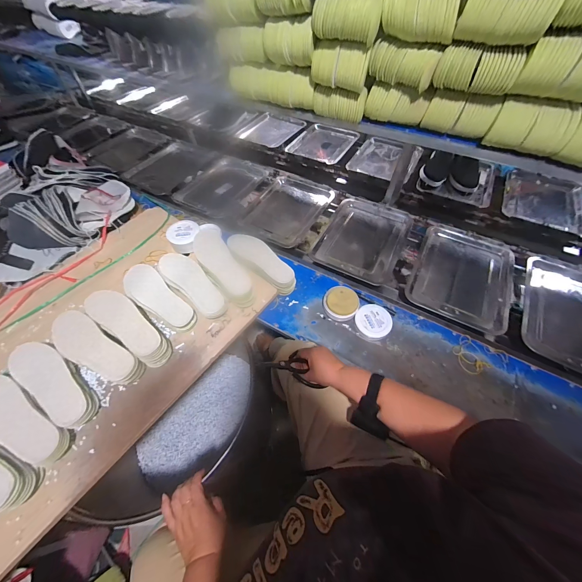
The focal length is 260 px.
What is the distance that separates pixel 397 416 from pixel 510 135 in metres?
0.586

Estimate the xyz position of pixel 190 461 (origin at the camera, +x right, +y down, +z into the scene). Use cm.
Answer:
(-33.4, 56.9, 85.2)

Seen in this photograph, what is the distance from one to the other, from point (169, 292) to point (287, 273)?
0.335 m

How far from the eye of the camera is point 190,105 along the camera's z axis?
5.156 feet

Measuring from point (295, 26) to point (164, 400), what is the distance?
90.0cm

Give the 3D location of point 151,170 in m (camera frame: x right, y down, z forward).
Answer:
(-0.656, -0.567, 1.203)

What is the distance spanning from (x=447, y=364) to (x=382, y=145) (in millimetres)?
1075

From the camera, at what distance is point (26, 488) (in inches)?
19.07

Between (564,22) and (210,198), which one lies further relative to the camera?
(210,198)

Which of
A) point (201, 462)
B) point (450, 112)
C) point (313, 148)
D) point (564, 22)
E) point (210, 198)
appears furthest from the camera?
point (313, 148)

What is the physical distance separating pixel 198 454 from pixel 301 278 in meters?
0.672

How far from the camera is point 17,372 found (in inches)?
22.67

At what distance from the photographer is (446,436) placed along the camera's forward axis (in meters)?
0.352

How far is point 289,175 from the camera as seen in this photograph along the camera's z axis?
1.076m

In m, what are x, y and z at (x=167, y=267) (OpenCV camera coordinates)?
(-0.355, -0.068, 0.735)

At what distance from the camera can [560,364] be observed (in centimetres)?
63.1

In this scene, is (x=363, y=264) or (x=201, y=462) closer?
(x=201, y=462)

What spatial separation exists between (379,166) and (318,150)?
0.354 metres

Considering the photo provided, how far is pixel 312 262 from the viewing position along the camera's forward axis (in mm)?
883

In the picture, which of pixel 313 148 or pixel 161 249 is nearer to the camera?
pixel 161 249

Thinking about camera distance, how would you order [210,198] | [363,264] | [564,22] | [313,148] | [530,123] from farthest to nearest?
1. [363,264]
2. [313,148]
3. [210,198]
4. [530,123]
5. [564,22]

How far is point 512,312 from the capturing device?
0.686 m

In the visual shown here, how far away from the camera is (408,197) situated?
1029 mm
